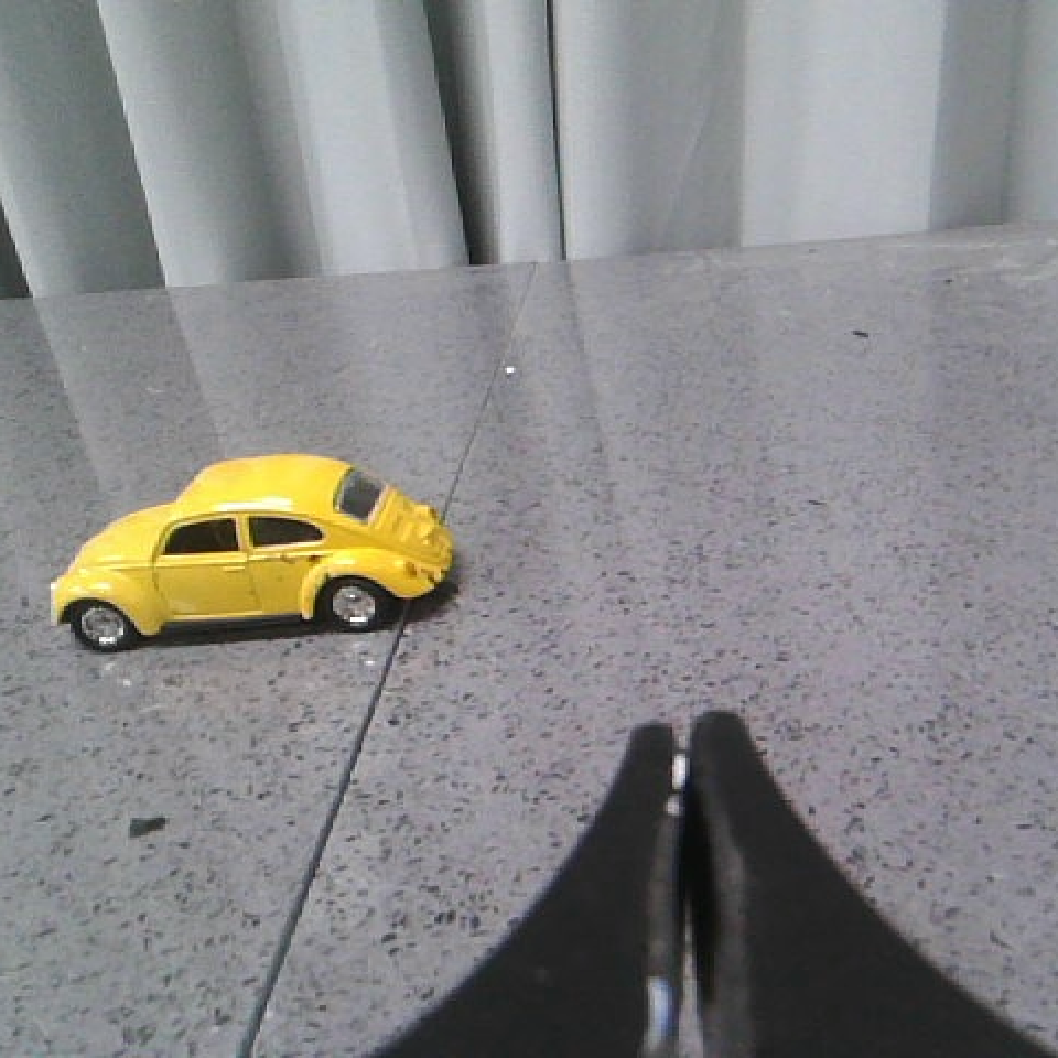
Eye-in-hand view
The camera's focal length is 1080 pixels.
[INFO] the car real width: 0.046 m
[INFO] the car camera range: 0.293 m
